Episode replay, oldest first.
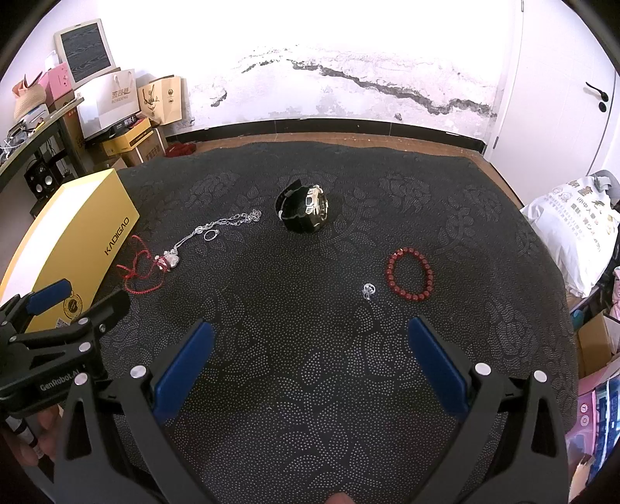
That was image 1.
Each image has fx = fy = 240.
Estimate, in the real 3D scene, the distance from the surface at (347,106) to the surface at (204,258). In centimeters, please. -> 148.6
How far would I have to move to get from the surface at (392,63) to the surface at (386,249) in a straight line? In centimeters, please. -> 148.2
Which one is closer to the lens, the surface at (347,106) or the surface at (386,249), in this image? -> surface at (386,249)
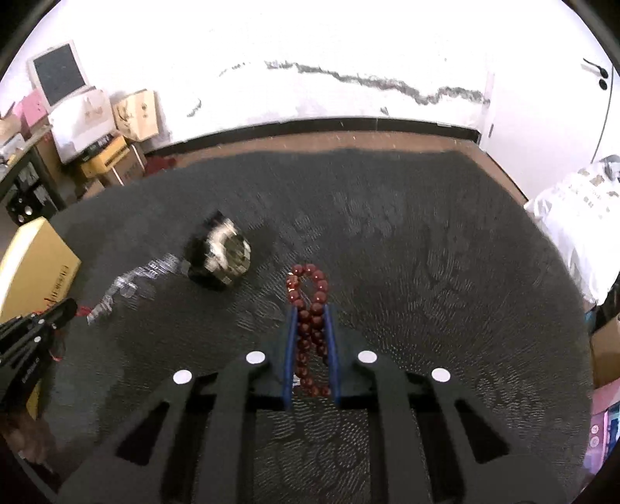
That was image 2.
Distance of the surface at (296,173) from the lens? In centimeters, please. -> 31.8
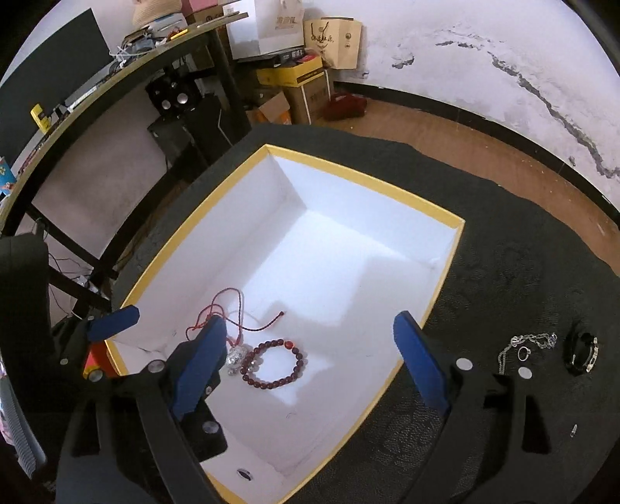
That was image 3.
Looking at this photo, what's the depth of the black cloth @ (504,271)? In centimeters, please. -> 24.8
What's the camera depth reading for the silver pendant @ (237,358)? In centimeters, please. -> 25.3
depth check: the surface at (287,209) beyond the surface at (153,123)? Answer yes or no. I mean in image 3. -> no
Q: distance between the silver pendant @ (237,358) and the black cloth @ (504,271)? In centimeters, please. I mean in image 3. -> 36.9
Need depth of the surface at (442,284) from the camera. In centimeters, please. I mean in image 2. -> 19.6
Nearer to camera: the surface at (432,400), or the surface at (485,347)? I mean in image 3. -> surface at (432,400)
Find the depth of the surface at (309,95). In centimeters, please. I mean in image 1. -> 129.2
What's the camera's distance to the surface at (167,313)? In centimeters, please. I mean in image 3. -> 25.8
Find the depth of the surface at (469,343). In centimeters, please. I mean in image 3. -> 22.0
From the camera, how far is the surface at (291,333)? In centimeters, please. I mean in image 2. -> 9.5
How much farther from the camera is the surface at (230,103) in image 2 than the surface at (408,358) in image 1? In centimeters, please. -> 101.6
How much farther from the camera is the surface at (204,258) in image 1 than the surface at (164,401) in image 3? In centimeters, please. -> 23.3
